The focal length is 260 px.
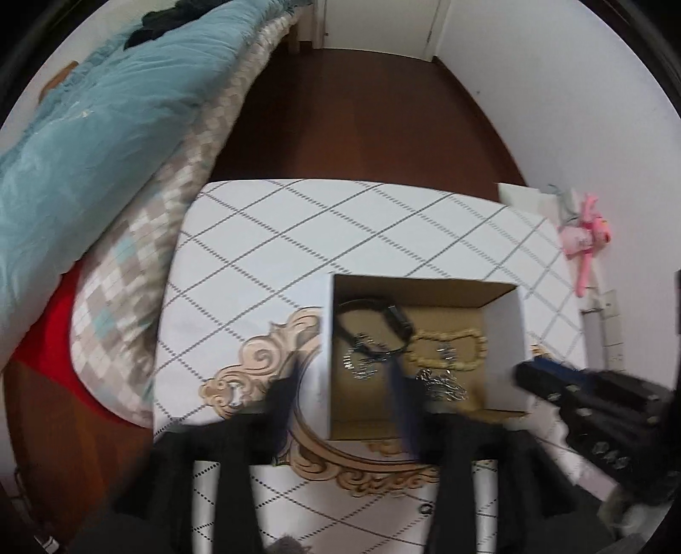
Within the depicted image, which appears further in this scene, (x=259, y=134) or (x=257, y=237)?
(x=259, y=134)

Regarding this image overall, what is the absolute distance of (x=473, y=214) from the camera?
31.1 cm

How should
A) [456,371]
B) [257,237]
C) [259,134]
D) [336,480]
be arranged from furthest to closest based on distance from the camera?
[259,134], [257,237], [456,371], [336,480]

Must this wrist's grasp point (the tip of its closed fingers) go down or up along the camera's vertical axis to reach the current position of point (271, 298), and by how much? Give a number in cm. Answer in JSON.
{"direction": "up", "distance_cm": 2.6}

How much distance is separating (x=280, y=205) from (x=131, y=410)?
0.307 meters

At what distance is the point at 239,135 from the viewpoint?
91.2 cm

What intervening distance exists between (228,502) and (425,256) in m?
0.282

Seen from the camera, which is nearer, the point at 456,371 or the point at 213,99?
the point at 456,371

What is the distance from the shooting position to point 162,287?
278mm

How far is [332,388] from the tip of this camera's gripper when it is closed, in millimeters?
112

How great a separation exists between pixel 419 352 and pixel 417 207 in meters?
0.175

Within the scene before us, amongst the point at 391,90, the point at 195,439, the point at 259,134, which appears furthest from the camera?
the point at 391,90

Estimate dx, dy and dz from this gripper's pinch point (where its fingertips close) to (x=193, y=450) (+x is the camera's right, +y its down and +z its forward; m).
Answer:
(-0.050, 0.020, -0.065)

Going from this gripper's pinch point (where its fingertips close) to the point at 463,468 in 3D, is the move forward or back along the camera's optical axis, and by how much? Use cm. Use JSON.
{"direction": "back", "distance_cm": 7.8}

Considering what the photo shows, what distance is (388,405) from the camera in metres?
0.226

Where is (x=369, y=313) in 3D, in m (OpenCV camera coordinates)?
(0.027, 0.023, 0.252)

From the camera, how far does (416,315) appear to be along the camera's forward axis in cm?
25.5

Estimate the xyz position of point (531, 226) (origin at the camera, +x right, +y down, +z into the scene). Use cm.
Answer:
(29.4, -9.9, 32.0)

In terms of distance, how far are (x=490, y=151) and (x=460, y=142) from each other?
0.188 metres

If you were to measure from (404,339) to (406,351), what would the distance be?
0.048 ft

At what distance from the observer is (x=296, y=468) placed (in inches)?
7.89

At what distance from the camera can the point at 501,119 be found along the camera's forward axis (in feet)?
3.016

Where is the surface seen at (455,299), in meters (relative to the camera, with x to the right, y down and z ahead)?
(0.110, 0.010, 0.238)

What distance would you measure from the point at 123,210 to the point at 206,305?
18.8cm

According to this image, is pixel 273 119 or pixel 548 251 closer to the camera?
pixel 548 251

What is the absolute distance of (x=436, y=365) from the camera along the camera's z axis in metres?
0.236

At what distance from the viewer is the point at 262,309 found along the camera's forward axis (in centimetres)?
24.8
